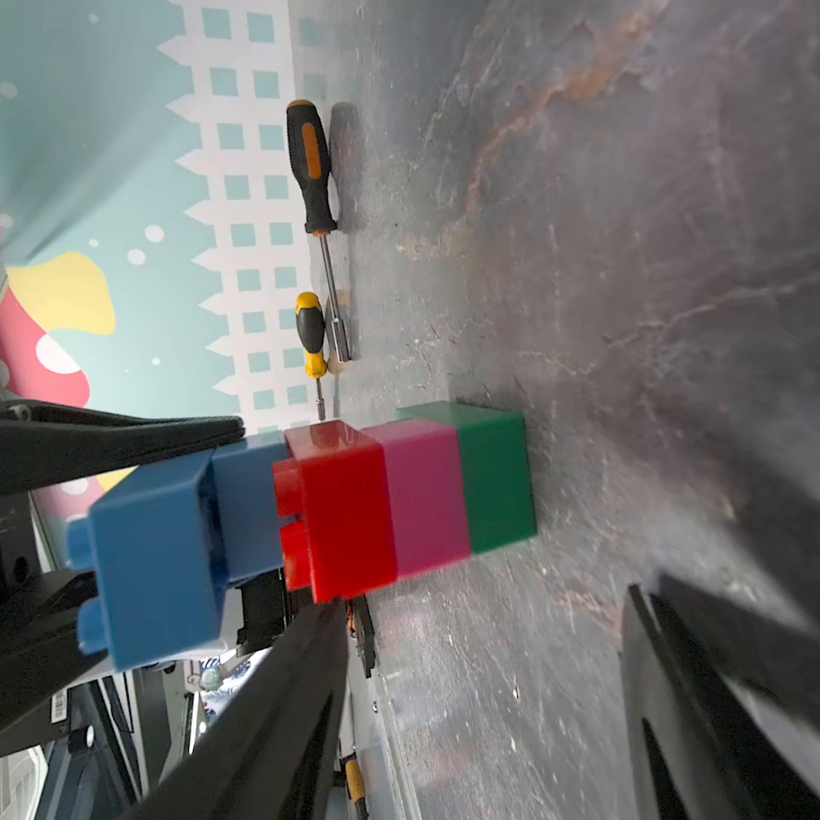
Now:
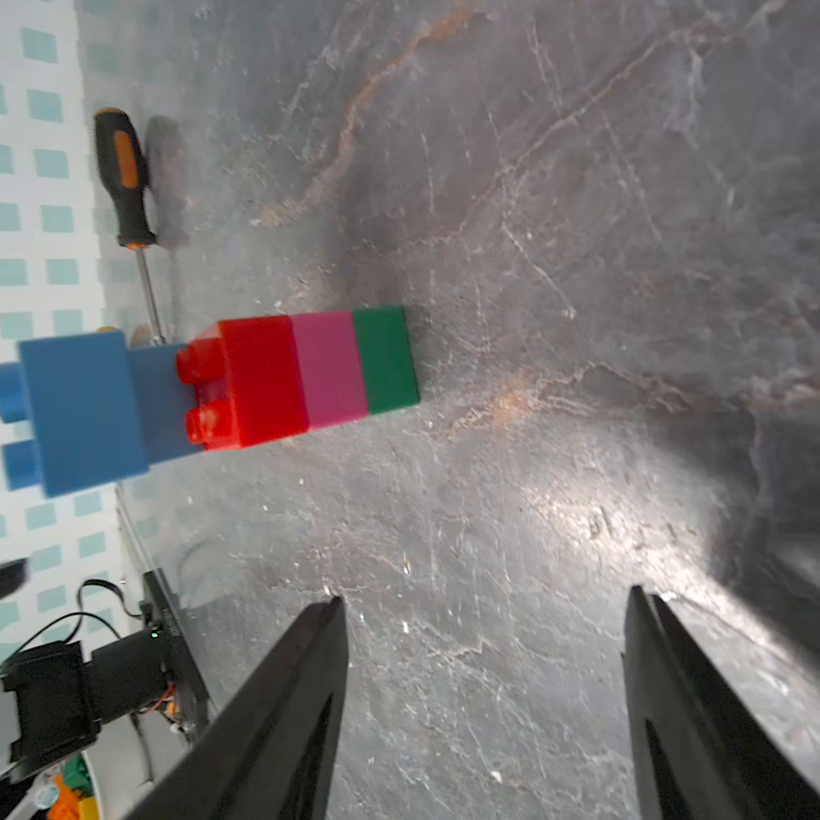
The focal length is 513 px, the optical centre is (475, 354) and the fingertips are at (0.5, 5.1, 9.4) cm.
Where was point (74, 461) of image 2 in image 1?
[139, 632]
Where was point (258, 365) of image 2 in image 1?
[340, 505]
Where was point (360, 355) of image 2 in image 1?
[464, 483]
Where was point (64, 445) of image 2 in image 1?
[130, 616]
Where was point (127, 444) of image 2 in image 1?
[191, 611]
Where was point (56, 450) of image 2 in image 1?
[123, 621]
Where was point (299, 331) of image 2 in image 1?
[391, 458]
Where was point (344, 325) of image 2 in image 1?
[447, 446]
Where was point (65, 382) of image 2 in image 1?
[132, 545]
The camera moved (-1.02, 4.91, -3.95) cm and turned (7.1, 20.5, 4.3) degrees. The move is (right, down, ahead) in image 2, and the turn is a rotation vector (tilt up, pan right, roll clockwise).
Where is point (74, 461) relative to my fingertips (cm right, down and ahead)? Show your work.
Match in image 1: (139, 632)
Lens distortion: small
With the camera's turn undone = (139, 632) rotated by (-7.1, -20.5, -4.3) degrees = (-251, 919)
Parallax in y = 919 - 461 = 458 px
Pixels from centre = 919 - 354 = 565 px
Depth = (focal length * move down - pixels from centre * move ahead) / parallax = (513 * 4.91 - 565 * (-3.95)) / 458 = (2518.83 - (-2231.75)) / 458 = 4750.58 / 458 = 10.4 cm
Right of the camera ~ -8.1 cm
Down from the camera ~ 2.0 cm
Offset = (right, down, depth) - fingertips = (-8.1, 2.0, 10.4) - (0.5, 5.1, 9.4) = (-8.6, -3.1, 1.0) cm
Between the fingers? no
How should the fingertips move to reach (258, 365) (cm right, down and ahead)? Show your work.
Match in image 1: (340, 505)
Lens distortion: small
With the camera's turn undone = (340, 505) rotated by (-7.1, -20.5, -4.3) degrees = (117, 634)
Parallax in y = 634 - 365 = 269 px
Pixels from centre = 634 - 354 = 280 px
Depth = (focal length * move down - pixels from centre * move ahead) / parallax = (513 * 4.91 - 280 * (-3.95)) / 269 = (2518.83 - (-1106)) / 269 = 3624.83 / 269 = 13.5 cm
Right of the camera = (x - centre x) * depth / focal length = (258 - 475) * 13.5 / 513 = -5.7 cm
Down from the camera = (y - centre y) * depth / focal length = (365 - 354) * 13.5 / 513 = 0.3 cm
Offset = (right, down, depth) - fingertips = (-5.7, 0.3, 13.5) - (0.5, 5.1, 9.4) = (-6.2, -4.8, 4.1) cm
Between the fingers? no
